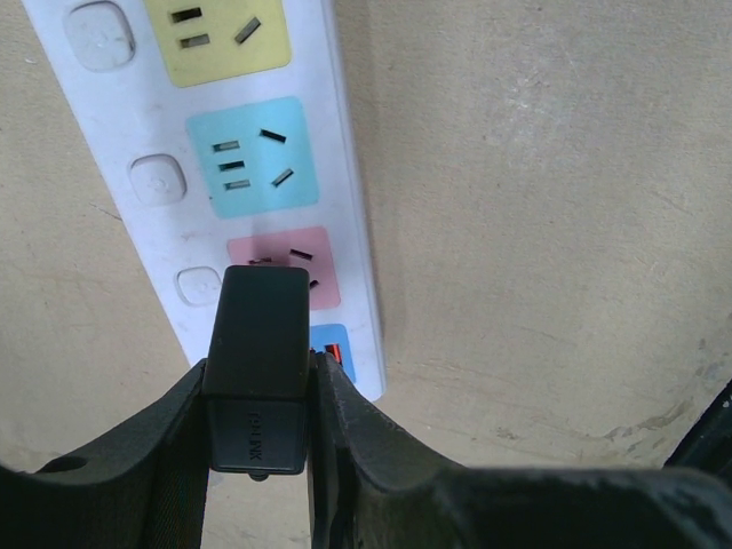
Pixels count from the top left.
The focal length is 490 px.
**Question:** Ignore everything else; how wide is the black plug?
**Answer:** 24 mm.

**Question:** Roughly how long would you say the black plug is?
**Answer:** 58 mm.

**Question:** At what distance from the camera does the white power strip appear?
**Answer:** 140 mm.

